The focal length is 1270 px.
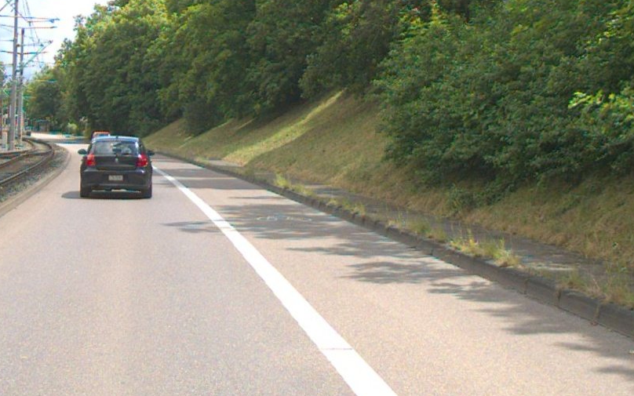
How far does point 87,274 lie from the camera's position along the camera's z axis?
1379 centimetres

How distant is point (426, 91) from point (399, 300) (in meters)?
12.9

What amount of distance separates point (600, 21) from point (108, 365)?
10912 mm

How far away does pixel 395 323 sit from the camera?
10.6 m

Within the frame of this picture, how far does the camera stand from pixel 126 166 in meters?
28.7

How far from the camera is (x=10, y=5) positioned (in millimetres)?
51031

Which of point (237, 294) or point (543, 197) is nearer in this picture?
point (237, 294)

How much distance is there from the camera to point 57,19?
168 ft

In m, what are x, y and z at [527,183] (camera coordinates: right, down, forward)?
(3.38, -0.23, 20.91)

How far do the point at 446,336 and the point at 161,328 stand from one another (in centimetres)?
223

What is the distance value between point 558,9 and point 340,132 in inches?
991

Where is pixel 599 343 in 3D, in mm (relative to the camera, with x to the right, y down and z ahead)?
(2107, 1031, 9832)

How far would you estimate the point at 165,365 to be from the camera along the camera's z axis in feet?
28.3

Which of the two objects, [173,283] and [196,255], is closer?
[173,283]

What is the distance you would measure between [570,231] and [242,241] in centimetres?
453

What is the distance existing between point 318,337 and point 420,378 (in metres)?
1.59

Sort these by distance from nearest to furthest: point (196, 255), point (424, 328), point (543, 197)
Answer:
point (424, 328)
point (196, 255)
point (543, 197)

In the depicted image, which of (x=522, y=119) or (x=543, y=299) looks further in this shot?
(x=522, y=119)

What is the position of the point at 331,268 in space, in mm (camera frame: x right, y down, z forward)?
(162, 775, 14821)

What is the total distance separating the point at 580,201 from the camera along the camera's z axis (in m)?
18.0

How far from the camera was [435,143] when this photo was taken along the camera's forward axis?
2366cm

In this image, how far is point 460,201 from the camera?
21.7 metres

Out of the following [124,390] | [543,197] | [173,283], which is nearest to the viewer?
[124,390]
